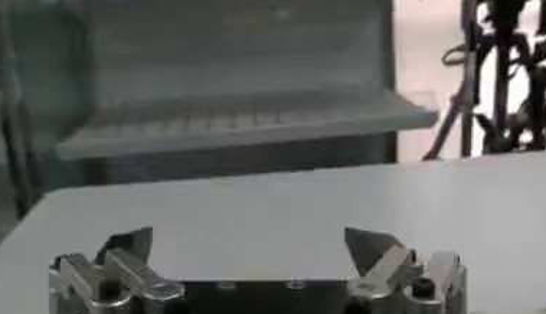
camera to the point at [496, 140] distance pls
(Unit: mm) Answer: 1303 mm
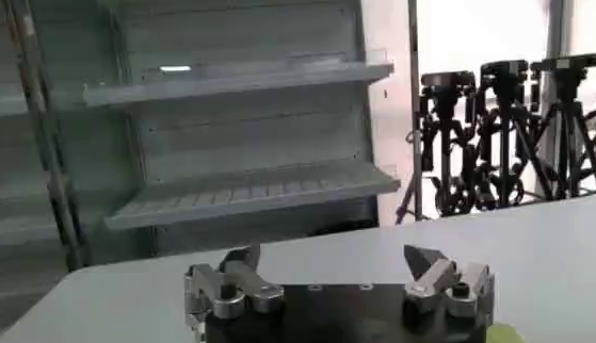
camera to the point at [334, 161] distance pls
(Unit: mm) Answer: 1435 mm
